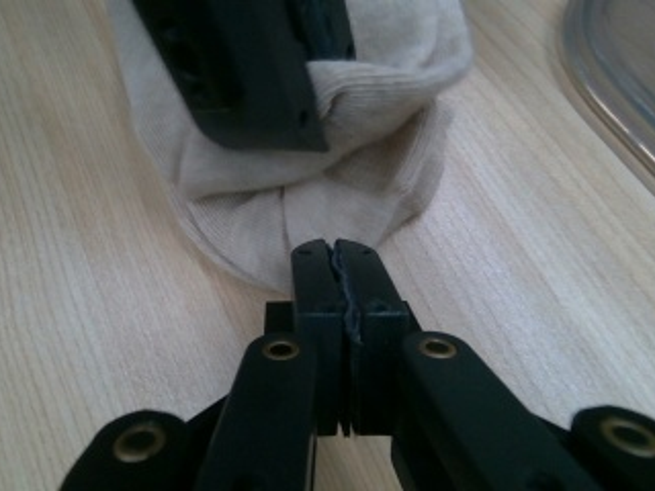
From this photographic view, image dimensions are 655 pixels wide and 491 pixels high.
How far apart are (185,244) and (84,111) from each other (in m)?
0.06

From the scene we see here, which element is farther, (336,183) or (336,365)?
(336,183)

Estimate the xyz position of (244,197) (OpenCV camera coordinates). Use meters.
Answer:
(-0.020, -0.012, 0.106)

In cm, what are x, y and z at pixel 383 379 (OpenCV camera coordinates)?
(0.8, 2.0, 6.6)

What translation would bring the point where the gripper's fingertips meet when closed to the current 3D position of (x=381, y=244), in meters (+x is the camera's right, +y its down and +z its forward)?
(0.014, -0.007, 0.004)

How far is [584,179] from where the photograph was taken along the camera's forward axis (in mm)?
127

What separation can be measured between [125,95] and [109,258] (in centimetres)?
5.3

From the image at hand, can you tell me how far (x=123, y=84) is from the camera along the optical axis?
133 mm

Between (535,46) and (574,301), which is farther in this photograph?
(535,46)

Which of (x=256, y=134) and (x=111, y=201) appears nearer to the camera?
(x=256, y=134)

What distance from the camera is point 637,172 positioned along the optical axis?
128 millimetres

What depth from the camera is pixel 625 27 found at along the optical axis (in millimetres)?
142

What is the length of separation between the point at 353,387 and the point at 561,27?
13.6cm

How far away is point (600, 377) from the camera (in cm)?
11.0

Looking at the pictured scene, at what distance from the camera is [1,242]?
11.5cm

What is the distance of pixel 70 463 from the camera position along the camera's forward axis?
9.8 cm

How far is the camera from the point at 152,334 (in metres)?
0.11

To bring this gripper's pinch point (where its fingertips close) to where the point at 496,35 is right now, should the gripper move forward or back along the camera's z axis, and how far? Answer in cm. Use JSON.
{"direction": "forward", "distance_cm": 2.9}

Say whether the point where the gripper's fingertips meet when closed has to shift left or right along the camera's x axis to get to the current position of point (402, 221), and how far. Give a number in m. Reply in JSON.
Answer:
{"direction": "right", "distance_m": 0.020}

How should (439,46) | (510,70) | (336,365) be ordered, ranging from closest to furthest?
1. (336,365)
2. (439,46)
3. (510,70)

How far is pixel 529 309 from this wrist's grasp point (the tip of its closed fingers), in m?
0.05

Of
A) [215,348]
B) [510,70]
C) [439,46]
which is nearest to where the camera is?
[439,46]

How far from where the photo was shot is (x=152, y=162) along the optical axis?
0.12 meters

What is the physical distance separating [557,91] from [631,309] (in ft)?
0.21

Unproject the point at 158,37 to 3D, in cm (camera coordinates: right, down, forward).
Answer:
(-2.7, -3.3, 6.9)

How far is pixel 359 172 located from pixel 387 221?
1.3 centimetres
